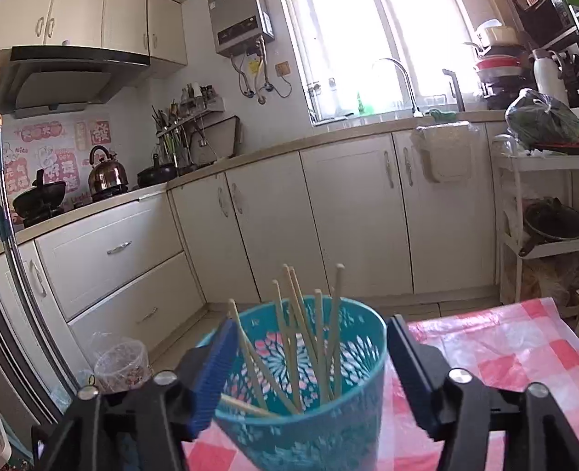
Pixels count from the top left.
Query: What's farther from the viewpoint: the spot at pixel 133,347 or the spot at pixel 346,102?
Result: The spot at pixel 346,102
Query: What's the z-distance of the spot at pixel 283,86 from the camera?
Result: Approx. 1.55 m
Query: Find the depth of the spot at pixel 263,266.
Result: Approx. 1.32 m
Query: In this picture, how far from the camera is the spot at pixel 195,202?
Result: Approx. 1.35 m
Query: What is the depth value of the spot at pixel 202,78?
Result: Approx. 1.68 m
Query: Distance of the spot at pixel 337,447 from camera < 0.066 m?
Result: No
